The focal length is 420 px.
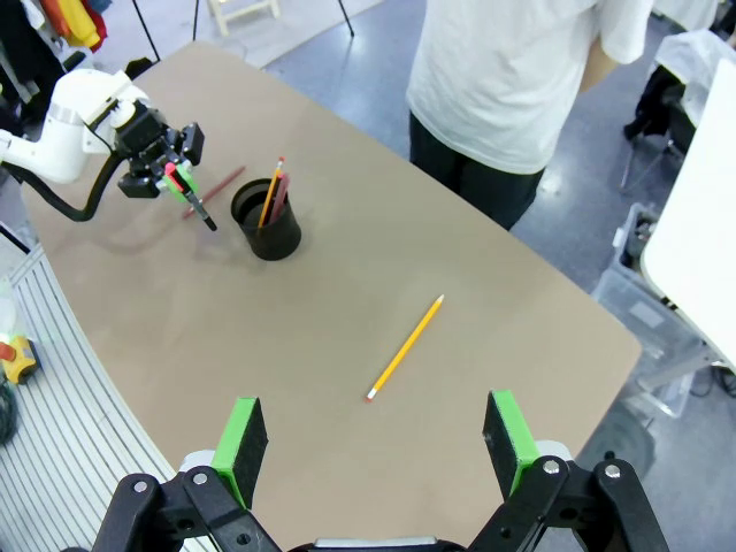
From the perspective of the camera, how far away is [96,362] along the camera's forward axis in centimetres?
70.3

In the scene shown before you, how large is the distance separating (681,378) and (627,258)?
1.786 feet

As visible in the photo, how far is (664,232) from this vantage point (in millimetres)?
616

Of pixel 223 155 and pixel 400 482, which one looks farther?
pixel 223 155

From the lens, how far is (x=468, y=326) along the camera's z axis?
0.57 meters

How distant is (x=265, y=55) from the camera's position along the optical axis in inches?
88.70

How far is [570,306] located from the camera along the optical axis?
571 mm

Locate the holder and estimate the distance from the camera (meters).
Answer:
(268, 224), 0.540 meters

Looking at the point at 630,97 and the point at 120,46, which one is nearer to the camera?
the point at 630,97

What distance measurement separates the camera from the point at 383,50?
2.22 m

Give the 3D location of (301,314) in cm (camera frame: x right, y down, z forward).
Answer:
(-9.5, 4.2, 58.7)

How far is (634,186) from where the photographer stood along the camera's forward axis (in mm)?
1729

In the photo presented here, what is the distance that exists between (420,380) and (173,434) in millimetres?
357

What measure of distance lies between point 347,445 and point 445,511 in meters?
0.15

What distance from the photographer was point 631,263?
1.47m

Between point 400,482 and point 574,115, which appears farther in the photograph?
point 574,115

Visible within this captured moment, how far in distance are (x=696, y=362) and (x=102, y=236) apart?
1245mm

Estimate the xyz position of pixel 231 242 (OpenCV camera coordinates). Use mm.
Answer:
(-219, -69, 641)
